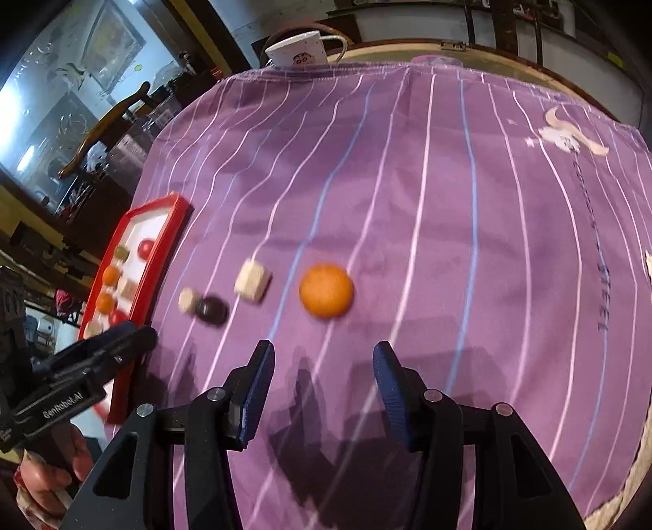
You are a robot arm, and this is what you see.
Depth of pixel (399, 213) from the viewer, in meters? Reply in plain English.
The depth of pixel (399, 213) is 0.179 m.
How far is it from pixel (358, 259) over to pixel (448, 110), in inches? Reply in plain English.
In the real scene, pixel (358, 259) and pixel (448, 110) are separated by 9.0 in, point to point.
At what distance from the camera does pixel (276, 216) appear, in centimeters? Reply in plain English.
Pixel (276, 216) is at a depth of 21.9 cm.
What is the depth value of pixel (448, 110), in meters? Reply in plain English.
Relative to the camera, pixel (448, 110) sits at a depth of 0.217 m.
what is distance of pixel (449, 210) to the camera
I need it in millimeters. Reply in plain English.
From where the picture was taken, pixel (449, 210) is about 166 mm away.
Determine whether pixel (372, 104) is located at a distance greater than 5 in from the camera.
Yes
